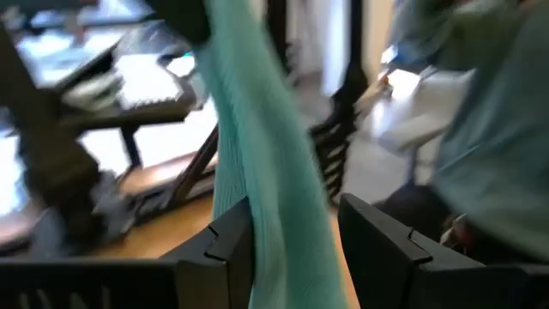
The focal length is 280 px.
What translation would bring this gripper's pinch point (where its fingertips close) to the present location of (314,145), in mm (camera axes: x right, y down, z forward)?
(81, -47, 570)

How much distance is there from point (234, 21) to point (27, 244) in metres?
0.51

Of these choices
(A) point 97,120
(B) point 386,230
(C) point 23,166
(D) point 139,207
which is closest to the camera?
(B) point 386,230

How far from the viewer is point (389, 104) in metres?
3.23

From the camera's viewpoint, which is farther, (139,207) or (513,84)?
(513,84)

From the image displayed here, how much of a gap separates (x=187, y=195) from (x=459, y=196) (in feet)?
2.19

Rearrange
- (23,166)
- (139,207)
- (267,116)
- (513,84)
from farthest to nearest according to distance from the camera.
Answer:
(513,84) > (139,207) > (23,166) > (267,116)

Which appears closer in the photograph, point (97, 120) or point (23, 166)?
point (23, 166)

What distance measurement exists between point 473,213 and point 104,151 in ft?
2.99

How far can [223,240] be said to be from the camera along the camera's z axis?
6.6cm

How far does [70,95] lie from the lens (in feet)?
2.37

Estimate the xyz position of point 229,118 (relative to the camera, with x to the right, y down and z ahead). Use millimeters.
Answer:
(-16, -13, 96)

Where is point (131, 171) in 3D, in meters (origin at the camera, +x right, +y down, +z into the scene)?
(-0.315, 0.031, 0.598)

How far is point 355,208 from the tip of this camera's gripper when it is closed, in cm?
2.8

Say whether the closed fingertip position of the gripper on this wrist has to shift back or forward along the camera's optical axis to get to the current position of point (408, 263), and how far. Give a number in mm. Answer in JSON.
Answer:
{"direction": "back", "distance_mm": 53}

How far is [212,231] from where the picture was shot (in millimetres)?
72

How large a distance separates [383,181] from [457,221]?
1351 millimetres

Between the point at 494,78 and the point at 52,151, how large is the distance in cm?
80.8

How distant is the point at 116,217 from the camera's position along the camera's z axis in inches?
17.58

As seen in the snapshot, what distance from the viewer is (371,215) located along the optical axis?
0.08m

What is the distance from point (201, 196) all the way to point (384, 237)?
484 millimetres

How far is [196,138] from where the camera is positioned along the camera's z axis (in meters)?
0.73

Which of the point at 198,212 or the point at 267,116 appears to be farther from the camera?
the point at 198,212

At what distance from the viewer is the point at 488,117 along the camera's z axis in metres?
0.62

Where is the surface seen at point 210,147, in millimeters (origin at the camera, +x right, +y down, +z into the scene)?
(-116, -17, 486)

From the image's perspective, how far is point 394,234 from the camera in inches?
2.70

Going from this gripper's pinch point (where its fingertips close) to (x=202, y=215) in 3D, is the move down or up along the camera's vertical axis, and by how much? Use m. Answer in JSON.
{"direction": "down", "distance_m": 0.084}
